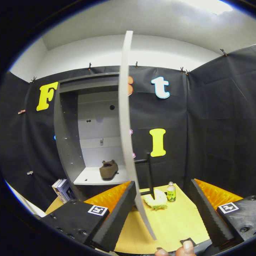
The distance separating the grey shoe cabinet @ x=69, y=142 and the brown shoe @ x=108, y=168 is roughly 29.8 centimeters.
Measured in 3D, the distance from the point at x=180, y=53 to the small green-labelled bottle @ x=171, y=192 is 182.9 centimeters.
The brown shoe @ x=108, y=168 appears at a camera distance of 62.5 centimeters.
